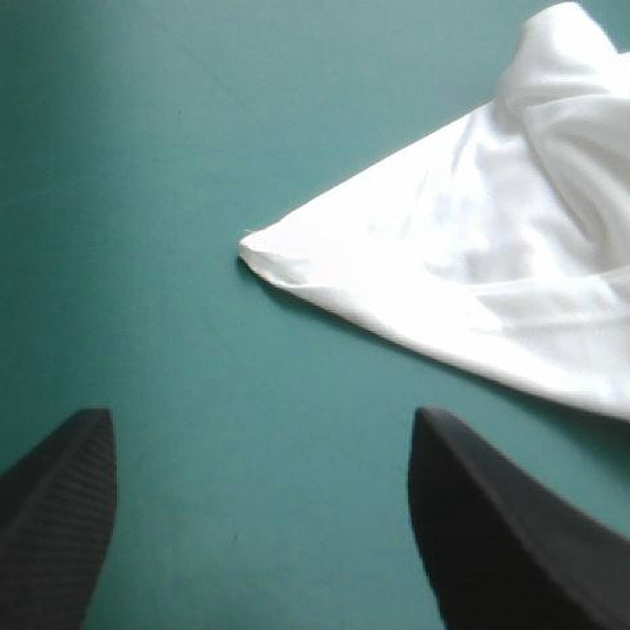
Prompt: how far is the white cloth near <509, 248> in front of gripper along the direction its pointing
Answer in cm. Number only.
Response: 20.0

Prompt: How much left-right adjustment before the fingers are lined up with the white cloth near <509, 248>? Answer in cm. Number only. Use signs: + is right.
Response: +12.1

